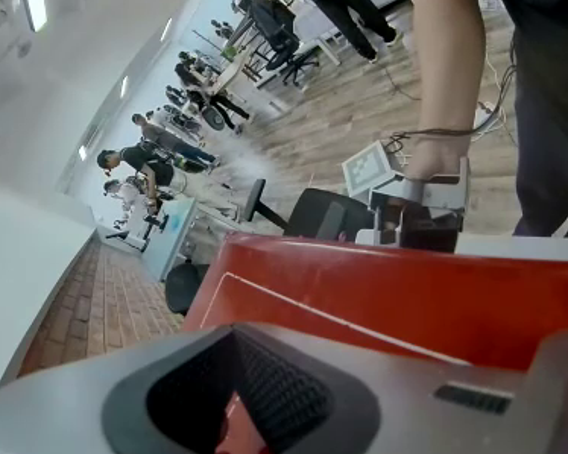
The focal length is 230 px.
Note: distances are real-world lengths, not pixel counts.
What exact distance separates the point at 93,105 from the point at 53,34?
1.101 metres

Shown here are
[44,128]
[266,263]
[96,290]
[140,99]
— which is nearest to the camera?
[266,263]

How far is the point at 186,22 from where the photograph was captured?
2988 mm

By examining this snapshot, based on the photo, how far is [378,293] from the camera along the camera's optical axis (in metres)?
0.090

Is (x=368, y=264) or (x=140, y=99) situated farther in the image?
(x=140, y=99)

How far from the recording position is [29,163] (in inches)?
64.09

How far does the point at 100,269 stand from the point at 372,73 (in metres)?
2.968

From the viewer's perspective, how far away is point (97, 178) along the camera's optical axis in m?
2.824

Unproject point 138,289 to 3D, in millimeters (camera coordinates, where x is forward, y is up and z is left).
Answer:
(1259, -427, 918)

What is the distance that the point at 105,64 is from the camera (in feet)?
6.575

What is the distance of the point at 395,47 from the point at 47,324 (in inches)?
127.42

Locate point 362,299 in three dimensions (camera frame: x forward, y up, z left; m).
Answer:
(0.093, -0.030, -0.032)

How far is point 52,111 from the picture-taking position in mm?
1674

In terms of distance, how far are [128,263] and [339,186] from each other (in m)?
2.061

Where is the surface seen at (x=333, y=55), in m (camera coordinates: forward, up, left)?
(2.412, 2.069, -0.701)

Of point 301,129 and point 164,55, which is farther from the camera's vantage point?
point 164,55

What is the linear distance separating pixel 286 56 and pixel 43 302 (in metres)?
3.438

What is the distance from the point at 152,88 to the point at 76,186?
2189mm

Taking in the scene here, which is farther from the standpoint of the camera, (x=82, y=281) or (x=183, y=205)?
(x=183, y=205)

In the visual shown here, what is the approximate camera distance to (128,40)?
2.106m

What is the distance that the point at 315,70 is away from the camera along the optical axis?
2.724 metres

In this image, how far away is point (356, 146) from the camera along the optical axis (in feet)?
6.132

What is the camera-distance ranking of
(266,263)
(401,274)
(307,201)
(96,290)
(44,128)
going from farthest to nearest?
(44,128) > (307,201) > (96,290) > (266,263) > (401,274)
